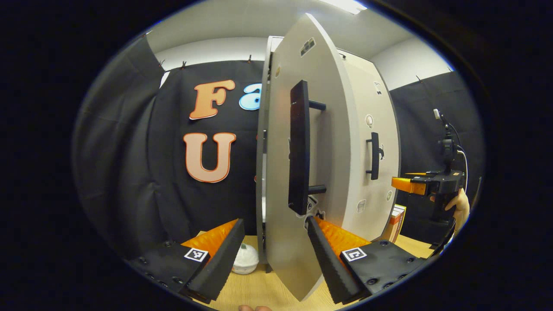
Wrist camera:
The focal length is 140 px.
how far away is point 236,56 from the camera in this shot It's 78.4 cm away.
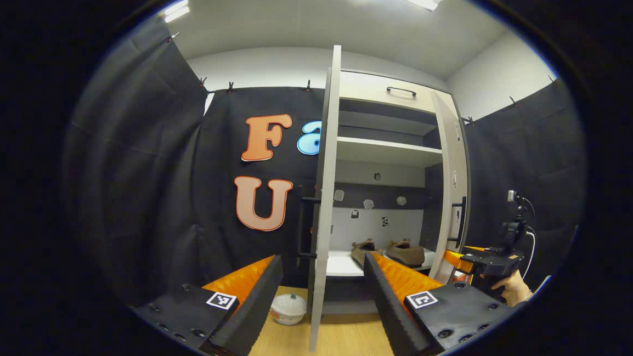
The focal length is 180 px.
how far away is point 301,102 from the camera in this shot It's 97.0 cm away.
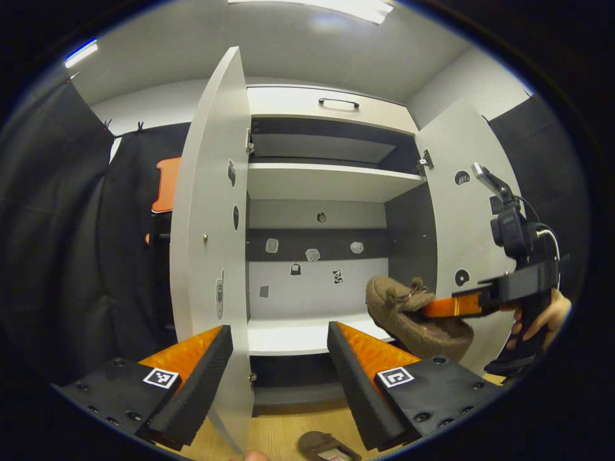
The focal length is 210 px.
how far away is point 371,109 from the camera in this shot It's 49.9 cm away.
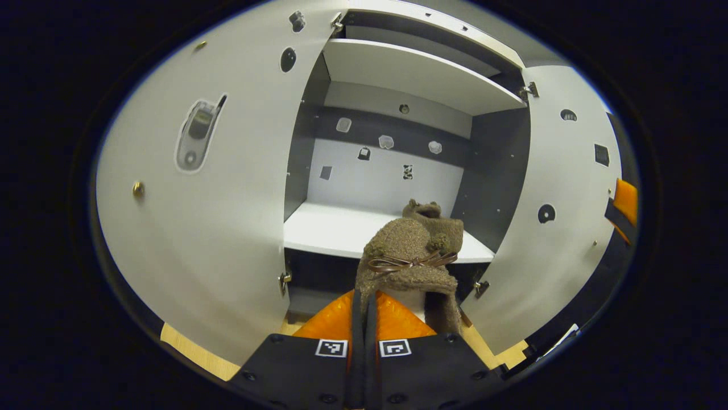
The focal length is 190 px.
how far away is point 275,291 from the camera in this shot It's 28.1 cm away.
